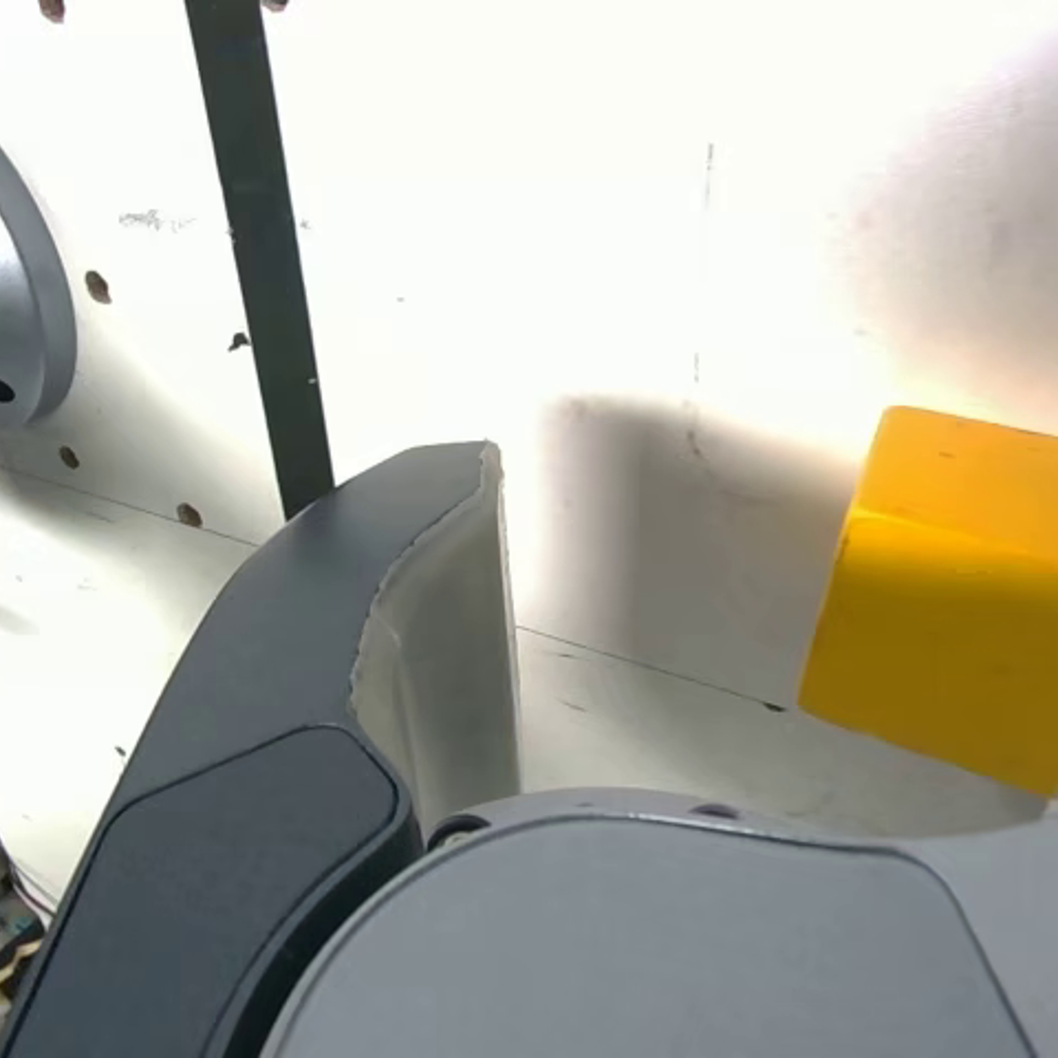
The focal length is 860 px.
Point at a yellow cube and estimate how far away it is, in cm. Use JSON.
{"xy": [981, 594], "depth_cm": 11.8}
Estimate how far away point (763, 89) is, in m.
0.135
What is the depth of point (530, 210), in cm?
16.4
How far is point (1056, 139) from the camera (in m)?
0.122
